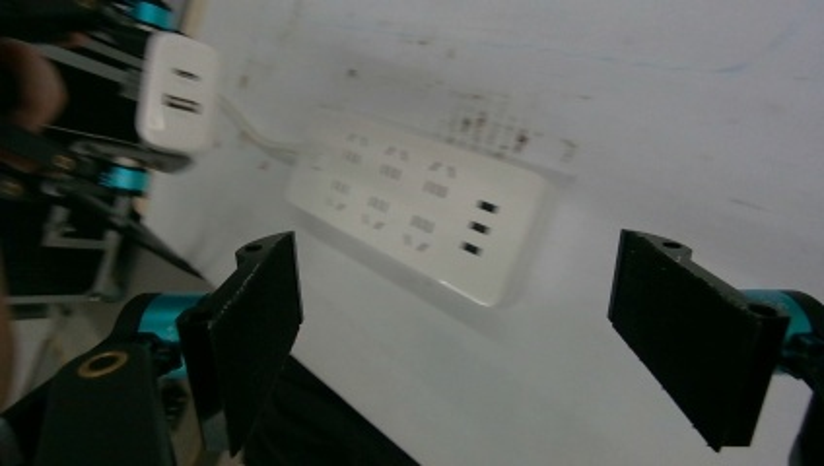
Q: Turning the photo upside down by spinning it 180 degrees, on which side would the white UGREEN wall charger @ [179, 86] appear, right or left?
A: right
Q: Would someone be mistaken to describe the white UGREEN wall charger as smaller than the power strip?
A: no
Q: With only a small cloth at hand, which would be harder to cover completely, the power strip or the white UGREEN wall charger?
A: the power strip
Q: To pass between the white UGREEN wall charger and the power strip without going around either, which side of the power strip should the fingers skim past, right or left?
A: left
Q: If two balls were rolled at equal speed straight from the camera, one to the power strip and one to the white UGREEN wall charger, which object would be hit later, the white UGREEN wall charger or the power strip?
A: the power strip
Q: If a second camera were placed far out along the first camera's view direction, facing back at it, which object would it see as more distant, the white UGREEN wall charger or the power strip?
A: the white UGREEN wall charger
